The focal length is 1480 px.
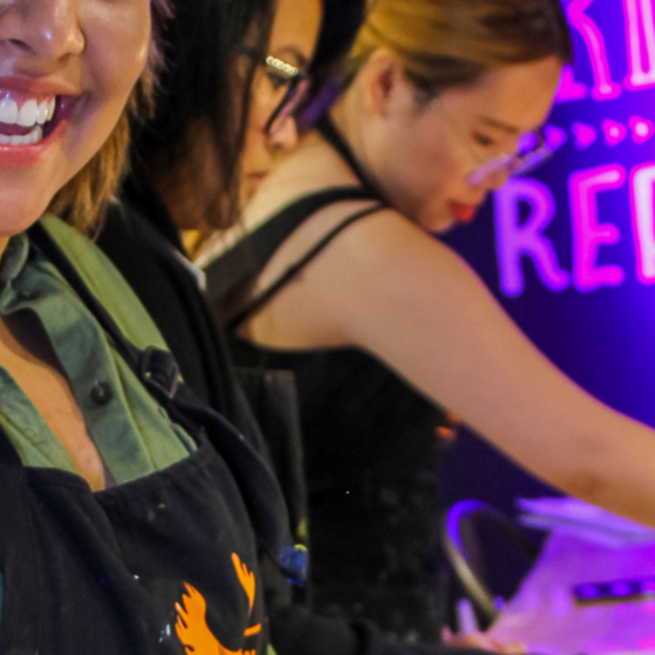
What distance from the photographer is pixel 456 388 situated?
60.8 inches

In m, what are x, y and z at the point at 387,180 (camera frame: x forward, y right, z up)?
(1.59, 0.06, 0.16)

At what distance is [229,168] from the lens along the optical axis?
50.7 inches

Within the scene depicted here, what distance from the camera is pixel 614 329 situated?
169 cm

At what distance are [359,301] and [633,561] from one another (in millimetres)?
549

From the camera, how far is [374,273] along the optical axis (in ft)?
5.00

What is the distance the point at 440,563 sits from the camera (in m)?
1.76

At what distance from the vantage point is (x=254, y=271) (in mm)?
1535

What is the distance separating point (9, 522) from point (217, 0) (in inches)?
26.1

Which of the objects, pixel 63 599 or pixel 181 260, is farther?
pixel 181 260

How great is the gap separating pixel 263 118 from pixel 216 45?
0.28 feet

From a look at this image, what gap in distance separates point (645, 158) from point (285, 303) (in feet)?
1.44

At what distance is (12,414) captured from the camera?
2.62 ft

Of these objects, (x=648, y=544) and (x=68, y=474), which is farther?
(x=648, y=544)

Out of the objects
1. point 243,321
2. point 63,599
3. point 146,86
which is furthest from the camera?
point 243,321

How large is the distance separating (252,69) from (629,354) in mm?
618

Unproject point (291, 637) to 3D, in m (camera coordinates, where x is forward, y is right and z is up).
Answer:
(1.17, -0.03, -0.25)

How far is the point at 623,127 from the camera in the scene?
1.65m

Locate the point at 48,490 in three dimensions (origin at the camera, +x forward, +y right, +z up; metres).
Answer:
(0.76, -0.14, -0.08)

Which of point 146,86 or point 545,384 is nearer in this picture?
point 146,86

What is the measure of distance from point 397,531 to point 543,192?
41 centimetres

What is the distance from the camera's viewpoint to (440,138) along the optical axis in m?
1.61

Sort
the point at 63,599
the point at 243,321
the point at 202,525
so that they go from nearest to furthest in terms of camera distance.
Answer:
the point at 63,599
the point at 202,525
the point at 243,321
